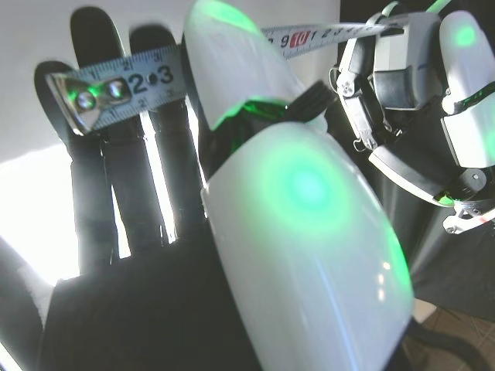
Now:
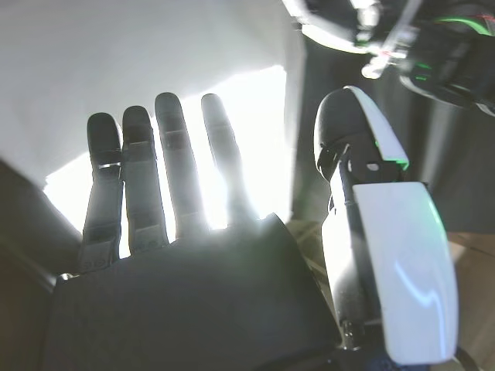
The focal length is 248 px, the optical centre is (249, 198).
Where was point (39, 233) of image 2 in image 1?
out of view
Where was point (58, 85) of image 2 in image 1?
[6, 58]
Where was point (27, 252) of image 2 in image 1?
out of view
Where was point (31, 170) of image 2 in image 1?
out of view
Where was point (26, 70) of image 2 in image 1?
out of view
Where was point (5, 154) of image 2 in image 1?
out of view
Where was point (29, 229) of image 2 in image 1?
out of view
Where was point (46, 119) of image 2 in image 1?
out of view
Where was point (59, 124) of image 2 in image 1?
out of view
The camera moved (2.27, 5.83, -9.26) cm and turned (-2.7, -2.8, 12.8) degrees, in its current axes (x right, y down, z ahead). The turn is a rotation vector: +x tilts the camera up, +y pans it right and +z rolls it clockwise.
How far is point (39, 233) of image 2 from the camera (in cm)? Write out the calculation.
In image 1: out of view, so can't triangulate
Depth by eye ≈ 38.1 cm
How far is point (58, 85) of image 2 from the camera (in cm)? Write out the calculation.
In image 1: (6, 58)
Lens distortion: too large to triangulate
Depth by eye ≈ 27.5 cm
